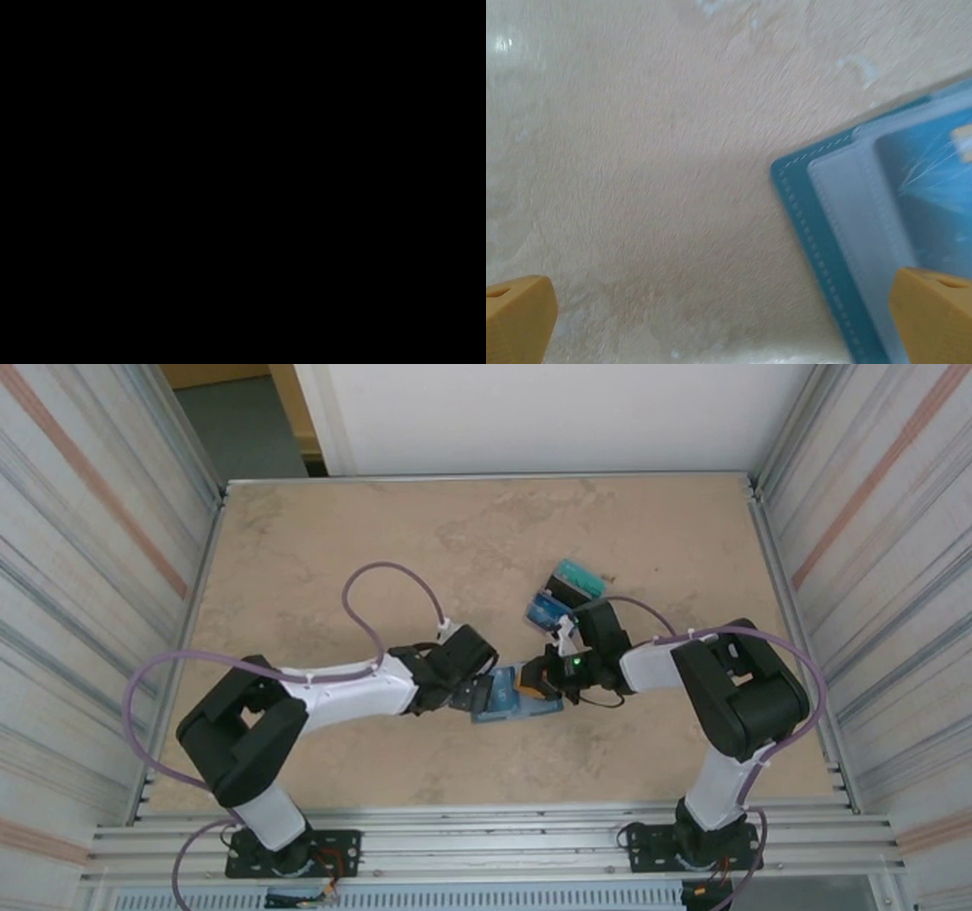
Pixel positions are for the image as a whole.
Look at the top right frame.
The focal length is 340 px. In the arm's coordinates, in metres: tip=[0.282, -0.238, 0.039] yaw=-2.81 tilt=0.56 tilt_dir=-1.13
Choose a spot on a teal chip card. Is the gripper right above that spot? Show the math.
Teal chip card: at (941, 200)
Where the gripper would land: (723, 267)
Error right in the image ≈ 0.067 m
Error up in the image ≈ 0.023 m
Image right, in the arm's axes = (cos(yaw), sin(yaw)) = (cos(-2.81), sin(-2.81)) = (-0.946, -0.326)
Image up, in the arm's axes = (-sin(yaw), cos(yaw)) = (0.326, -0.946)
Move = error right × image right + error up × image up = 0.067 × (-0.946, -0.326) + 0.023 × (0.326, -0.946) = (-0.056, -0.044) m
New position = tip + move = (0.282, -0.238) + (-0.056, -0.044) = (0.226, -0.282) m
Distance to move = √((-0.056)² + (-0.044)²) = 0.071 m
Lined up (within 0.02 m)? 0.071 ≥ 0.02, so no
